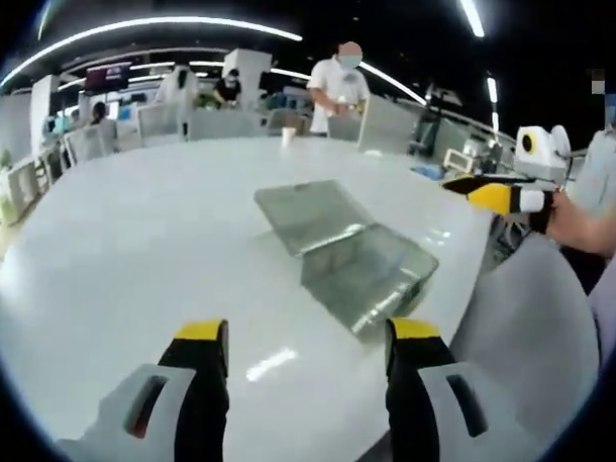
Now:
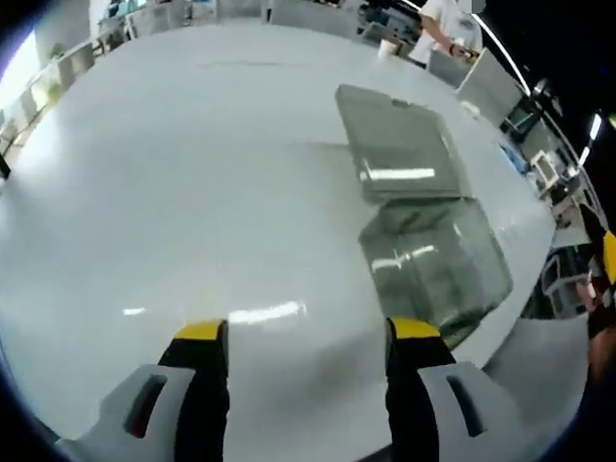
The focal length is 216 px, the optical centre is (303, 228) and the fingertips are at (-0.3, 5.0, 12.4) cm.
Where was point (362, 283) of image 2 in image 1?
[315, 311]
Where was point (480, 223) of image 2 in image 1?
[390, 236]
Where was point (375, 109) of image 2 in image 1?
[284, 200]
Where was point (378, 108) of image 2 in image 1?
[285, 198]
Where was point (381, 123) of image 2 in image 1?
[291, 207]
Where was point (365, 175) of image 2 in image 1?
[288, 245]
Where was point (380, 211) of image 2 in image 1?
[304, 264]
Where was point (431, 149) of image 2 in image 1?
[334, 208]
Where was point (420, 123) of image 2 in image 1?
[322, 193]
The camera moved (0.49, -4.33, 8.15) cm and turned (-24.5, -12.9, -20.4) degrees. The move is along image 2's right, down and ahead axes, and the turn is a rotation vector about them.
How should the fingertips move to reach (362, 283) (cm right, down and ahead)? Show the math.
In image 1: (315, 311)
Lens distortion: small
With the camera's turn undone = (315, 311) rotated by (24.5, 12.9, 20.4) degrees = (349, 225)
Shift in y = 225 - 283 = -58 px
Pixels from centre = 225 - 228 = -3 px
Depth = (focal length · move down - pixels from centre · move ahead) / shift = (216 · (-4.33) - (-3) · 8.15) / (-58) = (-935.28 - (-24.45)) / (-58) = -910.83 / (-58) = 15.7 cm
Right of the camera ≈ 4.5 cm
Down from the camera ≈ 4.2 cm
Offset = (right, down, depth) - fingertips = (4.5, 4.2, 15.7) - (-0.3, 5.0, 12.4) = (4.8, -0.8, 3.3) cm
Between the fingers? no
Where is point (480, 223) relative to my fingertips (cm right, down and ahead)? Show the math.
In image 1: (390, 236)
Lens distortion: too large to triangulate
Depth ≈ 18.6 cm
Right of the camera ≈ 20.5 cm
Down from the camera ≈ -0.5 cm
Offset = (right, down, depth) - fingertips = (20.5, -0.5, 18.6) - (-0.3, 5.0, 12.4) = (20.8, -5.5, 6.2) cm
Between the fingers? no
